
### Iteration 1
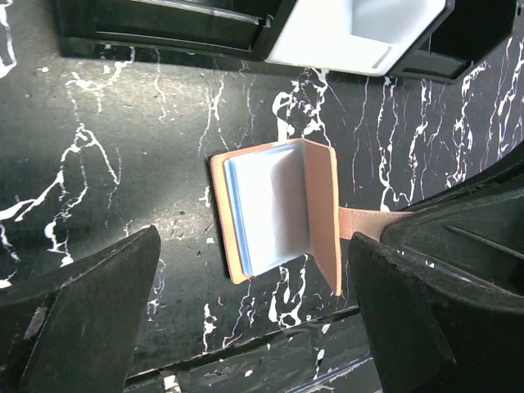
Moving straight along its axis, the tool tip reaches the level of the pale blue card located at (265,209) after 3in.

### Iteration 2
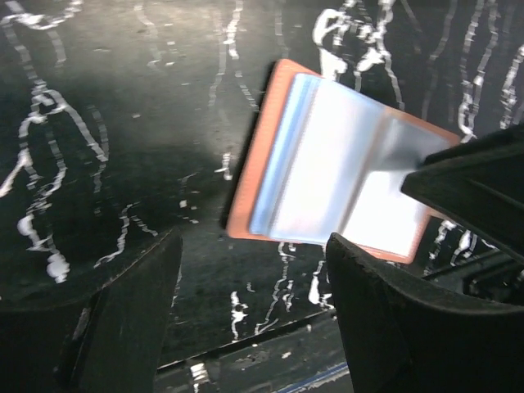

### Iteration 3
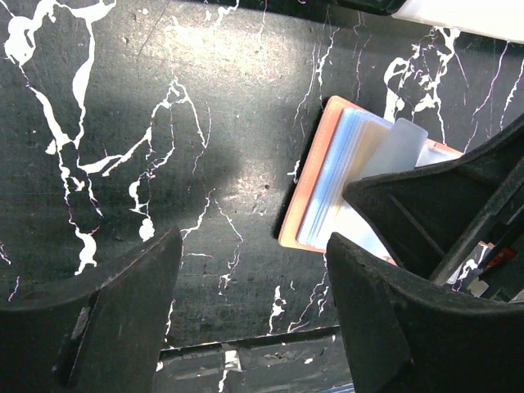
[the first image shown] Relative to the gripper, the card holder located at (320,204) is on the right.
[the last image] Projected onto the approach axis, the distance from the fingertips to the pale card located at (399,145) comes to 3in.

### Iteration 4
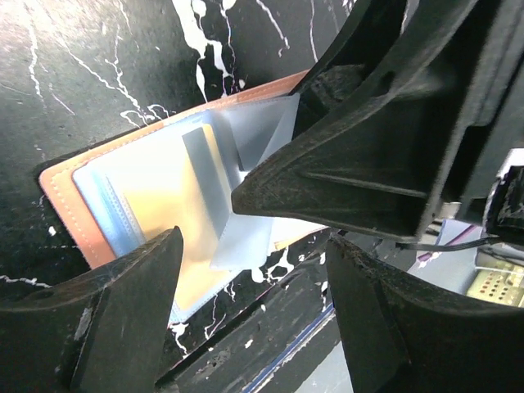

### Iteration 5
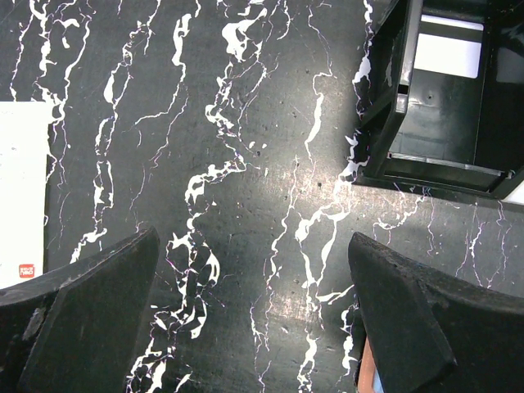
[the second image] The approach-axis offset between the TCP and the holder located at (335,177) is 2in.
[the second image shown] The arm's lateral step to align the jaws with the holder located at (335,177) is 2in right.
